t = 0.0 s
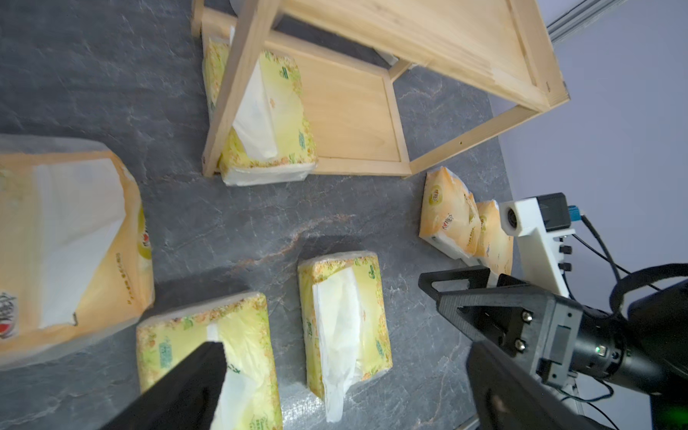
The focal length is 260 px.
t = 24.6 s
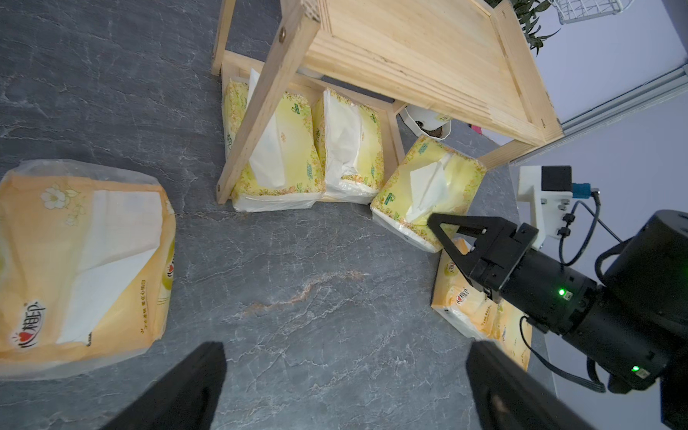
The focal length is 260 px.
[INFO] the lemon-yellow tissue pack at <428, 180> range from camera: 31.7 centimeters.
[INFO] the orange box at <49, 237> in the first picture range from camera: 17.8 centimeters.
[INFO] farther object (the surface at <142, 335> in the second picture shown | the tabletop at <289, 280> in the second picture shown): The tabletop at <289, 280> in the second picture shown.
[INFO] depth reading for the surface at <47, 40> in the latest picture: 24.2 centimeters.
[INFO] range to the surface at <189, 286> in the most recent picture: 25.5 centimeters.
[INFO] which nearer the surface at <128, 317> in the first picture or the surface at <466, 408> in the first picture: The surface at <128, 317> in the first picture.
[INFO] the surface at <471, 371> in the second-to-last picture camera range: 9.5 centimeters.
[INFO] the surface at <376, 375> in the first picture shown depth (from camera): 29.6 centimeters.
